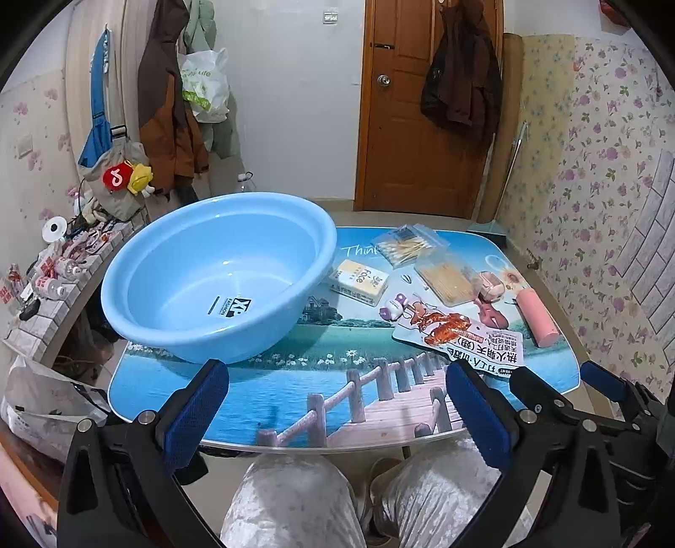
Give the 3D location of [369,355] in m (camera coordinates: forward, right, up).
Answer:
(0.258, 0.033, -0.071)

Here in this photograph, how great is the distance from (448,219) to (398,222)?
42.6cm

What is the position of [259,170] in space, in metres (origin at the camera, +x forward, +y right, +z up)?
(1.520, -0.504, 0.756)

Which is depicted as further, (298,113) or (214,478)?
(298,113)

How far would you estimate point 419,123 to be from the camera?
1.323m

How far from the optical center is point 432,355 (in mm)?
257

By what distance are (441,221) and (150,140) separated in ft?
5.920

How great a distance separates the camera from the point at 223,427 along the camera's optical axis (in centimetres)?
19.0

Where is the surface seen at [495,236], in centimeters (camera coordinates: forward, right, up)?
(137.7, 98.2, 30.9)

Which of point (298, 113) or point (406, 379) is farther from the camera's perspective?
point (298, 113)

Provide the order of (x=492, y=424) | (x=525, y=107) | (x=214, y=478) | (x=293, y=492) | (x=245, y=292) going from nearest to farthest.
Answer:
(x=492, y=424), (x=293, y=492), (x=245, y=292), (x=214, y=478), (x=525, y=107)

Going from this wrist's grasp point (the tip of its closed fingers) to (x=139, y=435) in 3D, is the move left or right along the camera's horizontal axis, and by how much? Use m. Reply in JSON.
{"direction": "left", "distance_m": 0.057}

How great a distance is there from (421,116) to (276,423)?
5.576 feet

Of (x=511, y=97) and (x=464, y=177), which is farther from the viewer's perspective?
(x=464, y=177)

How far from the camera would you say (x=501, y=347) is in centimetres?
25.0

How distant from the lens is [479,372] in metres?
0.232

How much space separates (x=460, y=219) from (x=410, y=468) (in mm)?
1881

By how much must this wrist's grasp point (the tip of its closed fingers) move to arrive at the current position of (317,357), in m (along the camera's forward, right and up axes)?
(0.124, -0.020, -0.037)

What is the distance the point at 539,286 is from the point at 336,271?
1403 mm

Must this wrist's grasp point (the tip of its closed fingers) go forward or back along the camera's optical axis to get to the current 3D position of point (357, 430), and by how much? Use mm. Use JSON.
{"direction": "forward", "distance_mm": 65}

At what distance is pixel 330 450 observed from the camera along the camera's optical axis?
0.599ft

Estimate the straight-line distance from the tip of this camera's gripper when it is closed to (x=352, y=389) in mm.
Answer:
115

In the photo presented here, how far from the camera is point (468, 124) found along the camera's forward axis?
1.106m

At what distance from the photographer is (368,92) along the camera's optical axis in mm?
1196

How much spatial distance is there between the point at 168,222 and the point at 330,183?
1.455 m

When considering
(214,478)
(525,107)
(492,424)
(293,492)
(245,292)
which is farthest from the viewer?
(525,107)

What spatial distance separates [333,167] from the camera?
154.4 centimetres
